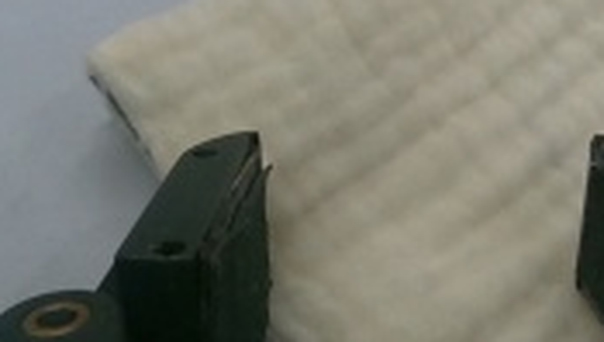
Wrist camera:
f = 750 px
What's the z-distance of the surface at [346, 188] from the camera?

approx. 114 millimeters

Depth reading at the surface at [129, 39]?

approx. 121 millimeters

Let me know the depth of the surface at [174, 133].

approx. 115 millimeters

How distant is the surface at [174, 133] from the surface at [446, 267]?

approx. 45 millimeters

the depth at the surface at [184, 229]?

approx. 79 millimeters

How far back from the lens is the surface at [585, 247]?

approx. 98 millimeters

